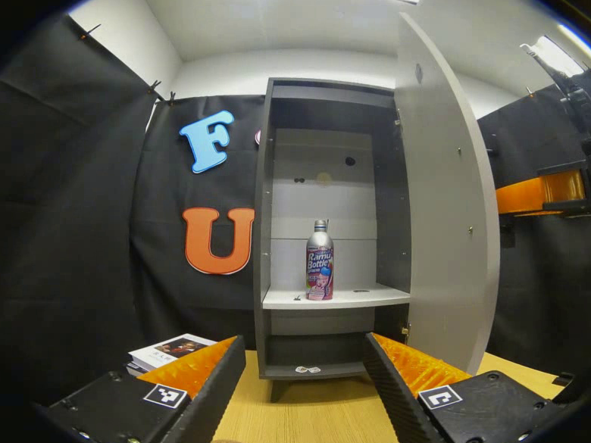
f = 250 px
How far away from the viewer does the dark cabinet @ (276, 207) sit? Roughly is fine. 751 mm
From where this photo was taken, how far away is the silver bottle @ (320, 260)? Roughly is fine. 497 mm
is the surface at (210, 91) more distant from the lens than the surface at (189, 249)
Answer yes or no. Yes
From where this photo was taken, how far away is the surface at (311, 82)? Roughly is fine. 534 mm
